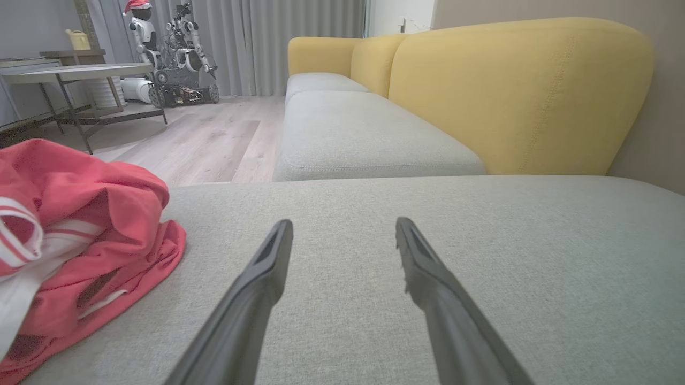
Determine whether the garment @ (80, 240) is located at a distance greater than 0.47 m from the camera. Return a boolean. False
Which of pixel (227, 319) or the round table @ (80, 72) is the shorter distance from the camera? Pixel (227, 319) sits closer.
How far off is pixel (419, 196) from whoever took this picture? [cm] Somewhere near 40.2 cm.
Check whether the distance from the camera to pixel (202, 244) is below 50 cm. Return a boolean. True
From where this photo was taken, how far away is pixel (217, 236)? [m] 0.313 m, roughly.
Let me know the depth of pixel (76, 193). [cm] Pixel (76, 193) sits about 19.4 cm away.
